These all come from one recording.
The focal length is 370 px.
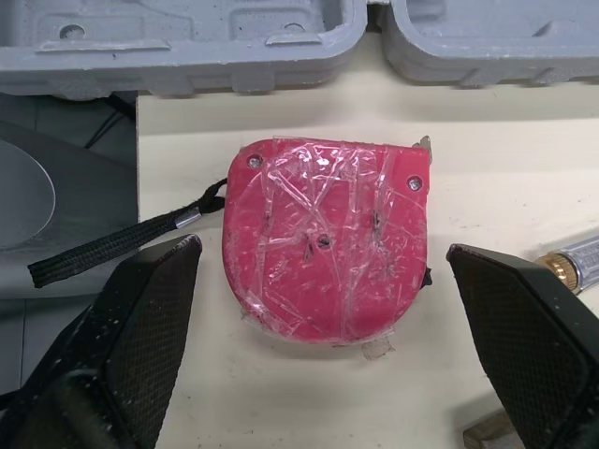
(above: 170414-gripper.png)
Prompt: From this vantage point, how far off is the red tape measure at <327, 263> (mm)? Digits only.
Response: 92

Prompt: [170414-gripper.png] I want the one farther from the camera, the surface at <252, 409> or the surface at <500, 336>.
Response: surface at <252, 409>

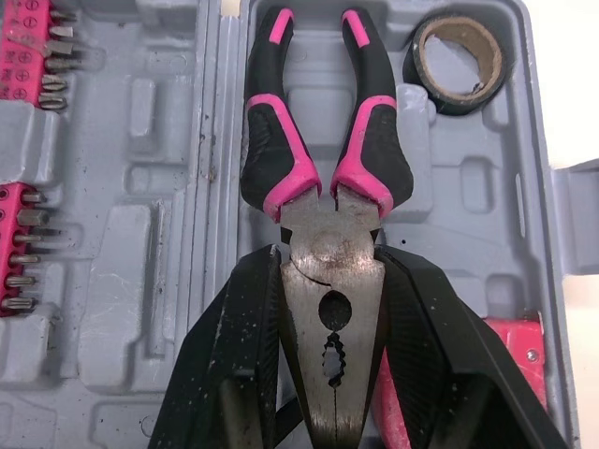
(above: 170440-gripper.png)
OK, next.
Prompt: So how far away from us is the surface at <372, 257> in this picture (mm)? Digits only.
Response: 88

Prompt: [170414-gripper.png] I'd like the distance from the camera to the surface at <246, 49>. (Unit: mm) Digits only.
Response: 97

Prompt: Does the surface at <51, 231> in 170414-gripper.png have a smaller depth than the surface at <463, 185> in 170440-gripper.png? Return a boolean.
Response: False

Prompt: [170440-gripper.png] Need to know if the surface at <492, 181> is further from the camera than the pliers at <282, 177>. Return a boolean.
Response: True

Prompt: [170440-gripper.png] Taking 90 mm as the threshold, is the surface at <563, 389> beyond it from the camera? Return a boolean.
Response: True

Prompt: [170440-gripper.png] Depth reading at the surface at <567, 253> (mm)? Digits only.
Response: 133

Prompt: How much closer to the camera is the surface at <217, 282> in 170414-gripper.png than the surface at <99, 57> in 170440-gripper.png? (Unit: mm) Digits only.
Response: 45

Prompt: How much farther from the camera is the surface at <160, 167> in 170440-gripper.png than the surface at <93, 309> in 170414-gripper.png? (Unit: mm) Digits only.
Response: 78

